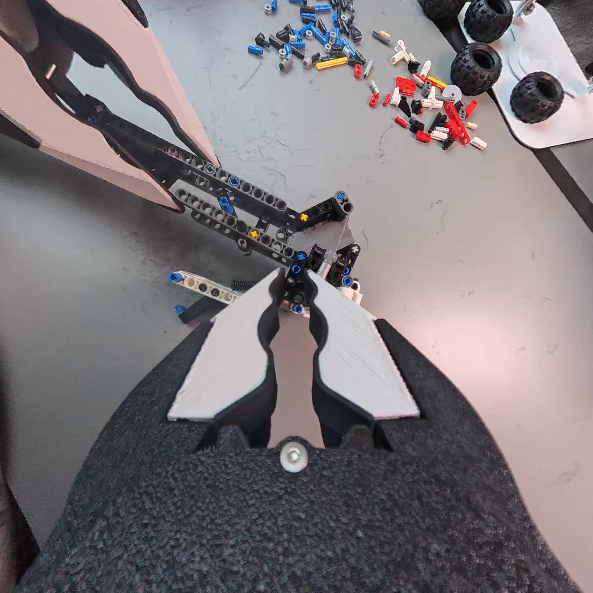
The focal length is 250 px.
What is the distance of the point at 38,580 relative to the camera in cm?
4.0

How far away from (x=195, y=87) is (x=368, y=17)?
23.7cm

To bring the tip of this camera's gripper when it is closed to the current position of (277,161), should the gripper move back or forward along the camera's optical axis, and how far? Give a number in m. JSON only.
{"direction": "forward", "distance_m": 0.091}

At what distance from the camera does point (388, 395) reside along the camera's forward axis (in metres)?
0.068

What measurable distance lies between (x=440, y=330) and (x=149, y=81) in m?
0.277

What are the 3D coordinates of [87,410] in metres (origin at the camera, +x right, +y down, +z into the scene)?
(-0.149, 0.081, 0.177)

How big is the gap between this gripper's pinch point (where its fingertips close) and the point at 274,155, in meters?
0.155

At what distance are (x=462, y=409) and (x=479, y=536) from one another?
0.029m

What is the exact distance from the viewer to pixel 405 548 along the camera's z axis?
0.040 m

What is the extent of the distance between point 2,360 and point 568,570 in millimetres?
479

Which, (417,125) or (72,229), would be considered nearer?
(72,229)

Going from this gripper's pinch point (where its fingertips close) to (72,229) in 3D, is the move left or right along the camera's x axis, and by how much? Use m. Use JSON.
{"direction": "left", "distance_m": 0.179}

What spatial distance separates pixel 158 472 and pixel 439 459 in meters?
0.059

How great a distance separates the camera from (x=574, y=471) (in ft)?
0.760

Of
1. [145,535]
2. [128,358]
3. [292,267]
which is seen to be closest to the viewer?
[145,535]

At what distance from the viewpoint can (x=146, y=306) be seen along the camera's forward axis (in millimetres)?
197

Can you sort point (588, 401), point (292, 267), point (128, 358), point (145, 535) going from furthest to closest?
point (588, 401) > point (128, 358) > point (292, 267) > point (145, 535)

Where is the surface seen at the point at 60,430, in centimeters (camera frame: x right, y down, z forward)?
(-16.3, 9.2, 17.2)

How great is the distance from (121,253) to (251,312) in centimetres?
16.6

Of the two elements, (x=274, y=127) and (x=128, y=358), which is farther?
(x=274, y=127)

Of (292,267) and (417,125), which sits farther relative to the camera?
(417,125)

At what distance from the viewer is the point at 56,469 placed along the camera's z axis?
16.7cm

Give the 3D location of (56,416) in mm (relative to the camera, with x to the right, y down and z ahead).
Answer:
(-167, 83, 173)

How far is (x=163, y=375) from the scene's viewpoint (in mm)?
73

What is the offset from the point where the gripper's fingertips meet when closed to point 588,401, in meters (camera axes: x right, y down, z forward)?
(0.293, 0.119, 0.097)

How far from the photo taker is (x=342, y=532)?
42mm

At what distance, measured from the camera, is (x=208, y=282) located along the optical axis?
152 millimetres
